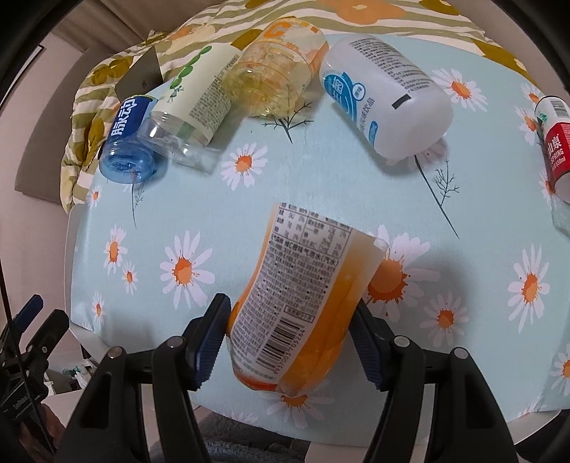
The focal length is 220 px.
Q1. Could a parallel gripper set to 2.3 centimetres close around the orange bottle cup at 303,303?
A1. No

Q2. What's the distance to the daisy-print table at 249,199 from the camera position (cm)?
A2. 15.8 centimetres

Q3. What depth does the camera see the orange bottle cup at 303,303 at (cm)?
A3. 8.0 centimetres

